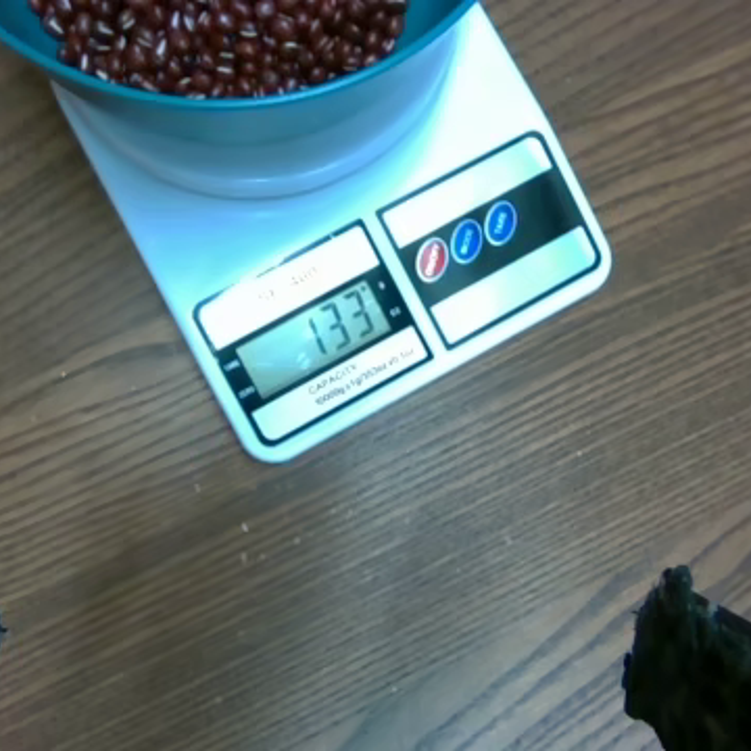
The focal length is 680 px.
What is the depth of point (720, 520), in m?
0.257
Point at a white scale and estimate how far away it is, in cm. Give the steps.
Pixel: (353, 263)
Opposite edges: (157, 282), (527, 85)
Apparent span = √((527 − 157)² + (282 − 85)²) = 419 px
True span ≈ 15.0 cm
Distance = focal length × true span ÷ apparent span = 680 × 15.0 ÷ 419 = 24.3 cm
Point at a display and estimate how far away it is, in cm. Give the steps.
Pixel: (338, 324)
Opposite edges: (249, 373), (378, 304)
Apparent span = √((378 − 249)² + (373 − 304)²) = 146 px
True span ≈ 5.1 cm
Distance = focal length × true span ÷ apparent span = 680 × 5.1 ÷ 146 = 23.8 cm
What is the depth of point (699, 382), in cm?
26.1
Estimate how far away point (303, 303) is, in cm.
23.6
